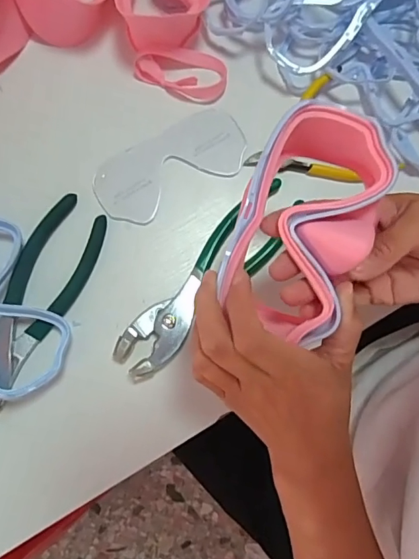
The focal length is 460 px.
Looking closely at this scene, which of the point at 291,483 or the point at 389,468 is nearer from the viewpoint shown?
the point at 291,483

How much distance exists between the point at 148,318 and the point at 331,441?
0.165 meters

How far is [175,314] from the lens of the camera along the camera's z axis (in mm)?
372

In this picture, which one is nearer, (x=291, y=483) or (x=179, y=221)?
(x=291, y=483)

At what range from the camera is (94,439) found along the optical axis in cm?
35.8

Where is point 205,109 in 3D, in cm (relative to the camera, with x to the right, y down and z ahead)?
(-0.5, -15.5, 41.6)

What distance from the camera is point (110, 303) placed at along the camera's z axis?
0.379m

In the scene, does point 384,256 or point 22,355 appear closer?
point 384,256

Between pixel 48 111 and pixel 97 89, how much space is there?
0.050 meters

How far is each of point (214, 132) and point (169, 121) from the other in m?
0.042

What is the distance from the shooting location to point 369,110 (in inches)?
16.75

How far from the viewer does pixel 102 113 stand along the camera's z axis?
1.360ft

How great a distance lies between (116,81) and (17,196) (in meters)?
0.140

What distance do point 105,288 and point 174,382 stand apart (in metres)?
0.095

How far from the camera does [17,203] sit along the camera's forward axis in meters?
0.395

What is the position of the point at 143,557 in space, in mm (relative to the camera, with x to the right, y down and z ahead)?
(-154, 632, 1061)

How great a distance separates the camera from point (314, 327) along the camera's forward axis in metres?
0.267

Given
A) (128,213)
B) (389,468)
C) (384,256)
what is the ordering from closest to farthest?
(384,256) < (389,468) < (128,213)

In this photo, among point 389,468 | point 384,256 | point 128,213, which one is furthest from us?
point 128,213

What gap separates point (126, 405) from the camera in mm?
369

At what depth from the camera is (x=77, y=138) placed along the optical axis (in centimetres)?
40.7

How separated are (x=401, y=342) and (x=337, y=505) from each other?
0.200 metres

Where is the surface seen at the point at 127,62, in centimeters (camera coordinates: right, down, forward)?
(-7.7, -20.2, 42.1)
